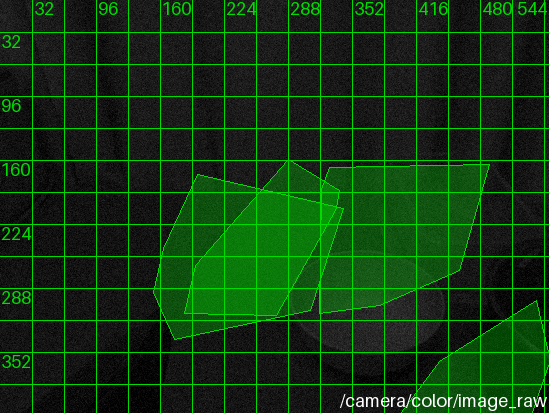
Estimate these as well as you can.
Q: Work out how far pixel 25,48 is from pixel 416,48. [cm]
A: 50.8 centimetres or so.
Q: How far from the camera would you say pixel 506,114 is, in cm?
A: That's 60.7 centimetres.
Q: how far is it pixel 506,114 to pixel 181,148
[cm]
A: Looks like 45.1 centimetres.
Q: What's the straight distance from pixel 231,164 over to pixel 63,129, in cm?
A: 23.8 centimetres or so.
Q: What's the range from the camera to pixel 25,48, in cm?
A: Its depth is about 65.1 centimetres.
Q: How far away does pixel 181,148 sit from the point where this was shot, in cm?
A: I'd say 69.2 centimetres.
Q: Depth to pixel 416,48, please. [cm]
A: The depth is 58.2 centimetres.
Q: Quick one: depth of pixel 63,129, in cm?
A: It's about 69.2 centimetres away.
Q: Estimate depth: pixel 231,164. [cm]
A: 70.1 centimetres from the camera.
